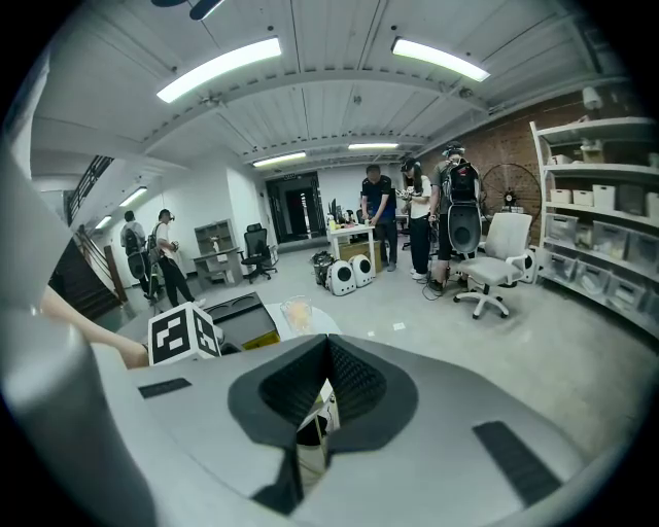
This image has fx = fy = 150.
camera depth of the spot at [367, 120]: 238.9 centimeters
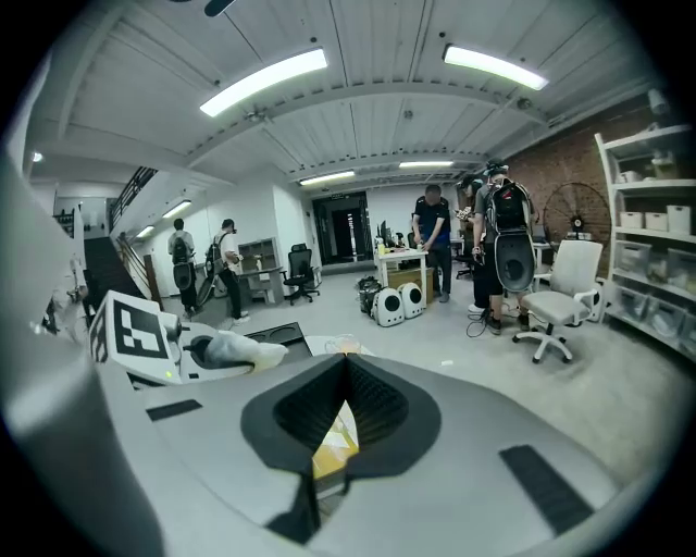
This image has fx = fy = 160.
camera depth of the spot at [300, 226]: 403.9 centimeters
